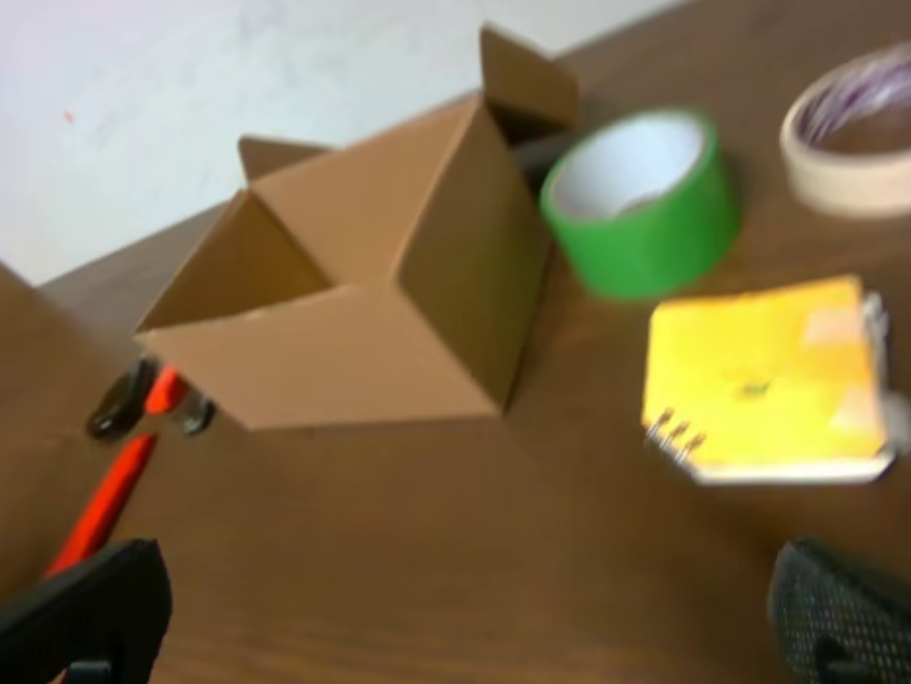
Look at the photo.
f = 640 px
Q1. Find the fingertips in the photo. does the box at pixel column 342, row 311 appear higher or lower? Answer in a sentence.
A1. The box at pixel column 342, row 311 is higher in the photo.

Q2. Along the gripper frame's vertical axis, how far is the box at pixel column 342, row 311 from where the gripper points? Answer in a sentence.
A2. The up/down move of the end effector in its own frame that lines it up with the box at pixel column 342, row 311 is 2.7 centimeters down.

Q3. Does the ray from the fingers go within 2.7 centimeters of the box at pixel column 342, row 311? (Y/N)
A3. N

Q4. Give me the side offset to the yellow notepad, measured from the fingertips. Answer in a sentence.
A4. The left-right offset of the yellow notepad with respect to the end effector is 11.1 centimeters to the right.

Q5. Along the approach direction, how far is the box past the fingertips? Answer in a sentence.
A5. In the pointing direction, the distance still to close between the jaws and the box is 18.5 centimeters.

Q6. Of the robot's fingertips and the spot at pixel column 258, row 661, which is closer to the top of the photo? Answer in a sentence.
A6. The robot's fingertips are nearer the top of the photo than the spot at pixel column 258, row 661.

